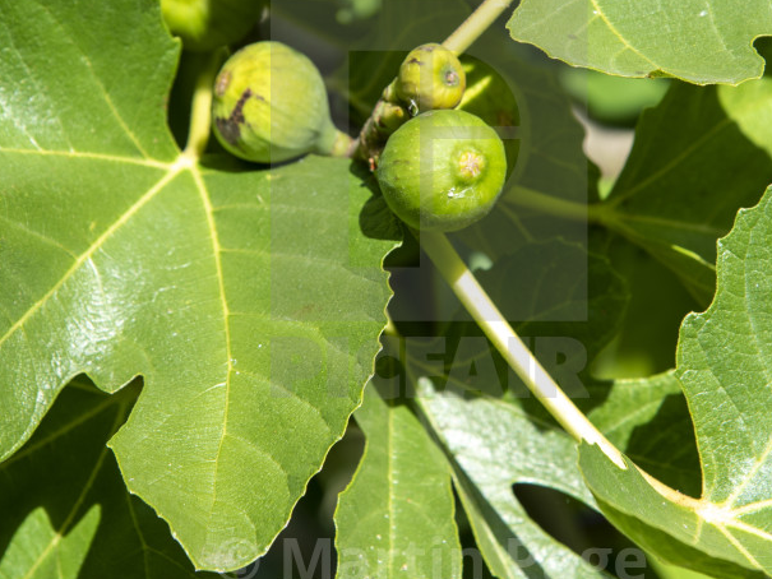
the small green fig located at [273, 106] z-depth - 368 millimetres
the thin stem located at [512, 346] measured width - 6 millimetres
Euclidean the thin stem located at [512, 346]–the small green fig located at [273, 106] - 80 millimetres
width across the small green fig located at [273, 106] - 29 millimetres
